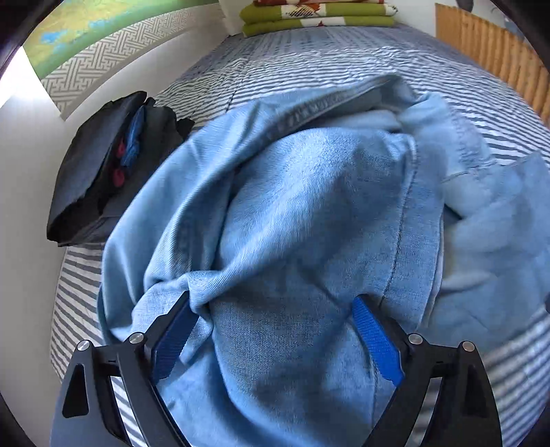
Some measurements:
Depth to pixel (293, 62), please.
around 461 millimeters
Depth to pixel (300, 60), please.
around 458 millimeters
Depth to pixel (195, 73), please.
around 656 millimeters
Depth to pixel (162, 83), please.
around 573 millimeters
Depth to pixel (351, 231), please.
around 107 millimeters
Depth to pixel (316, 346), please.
around 95 millimeters
